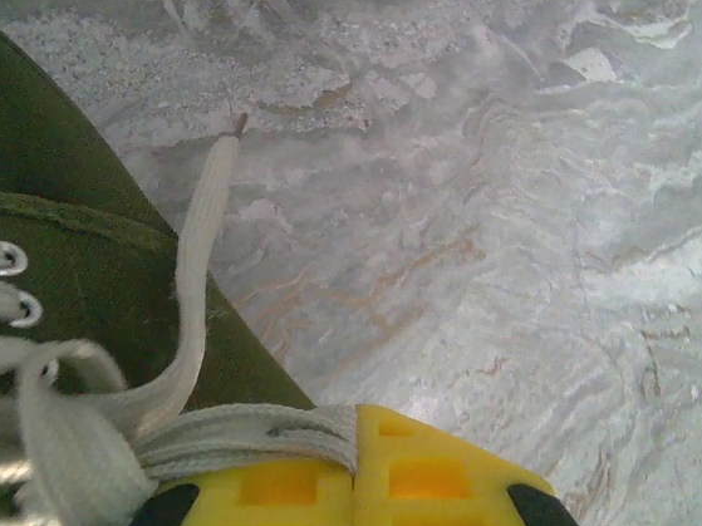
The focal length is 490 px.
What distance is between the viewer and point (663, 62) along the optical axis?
280 mm

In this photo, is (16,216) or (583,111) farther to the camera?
(583,111)

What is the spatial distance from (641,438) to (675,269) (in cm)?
8.9

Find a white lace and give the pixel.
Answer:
(194,286)

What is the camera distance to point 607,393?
0.22 m

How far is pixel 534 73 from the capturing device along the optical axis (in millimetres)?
235

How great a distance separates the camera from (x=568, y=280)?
0.22 metres

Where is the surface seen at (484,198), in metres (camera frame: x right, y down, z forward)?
(0.056, -0.027, 0.209)

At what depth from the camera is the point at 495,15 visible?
0.23 metres

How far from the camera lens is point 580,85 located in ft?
0.81

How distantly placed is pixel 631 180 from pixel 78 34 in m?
0.25

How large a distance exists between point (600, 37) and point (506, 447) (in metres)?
0.22

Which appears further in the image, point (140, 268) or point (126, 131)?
point (126, 131)

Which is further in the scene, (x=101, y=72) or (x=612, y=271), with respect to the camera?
(x=612, y=271)

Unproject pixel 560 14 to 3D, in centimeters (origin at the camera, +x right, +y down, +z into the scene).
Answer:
(10.9, -12.9, 25.1)

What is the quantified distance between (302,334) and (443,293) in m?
0.06

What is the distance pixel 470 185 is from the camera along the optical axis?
0.679 ft

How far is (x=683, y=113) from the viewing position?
27.9 cm
